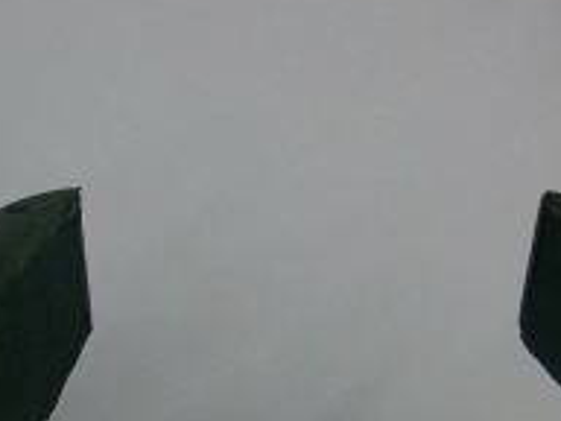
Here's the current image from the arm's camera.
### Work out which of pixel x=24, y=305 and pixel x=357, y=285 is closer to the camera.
pixel x=24, y=305

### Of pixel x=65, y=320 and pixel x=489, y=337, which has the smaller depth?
pixel x=65, y=320

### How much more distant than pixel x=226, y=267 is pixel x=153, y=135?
around 3.1 centimetres

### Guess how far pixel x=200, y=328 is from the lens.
around 17.4 centimetres

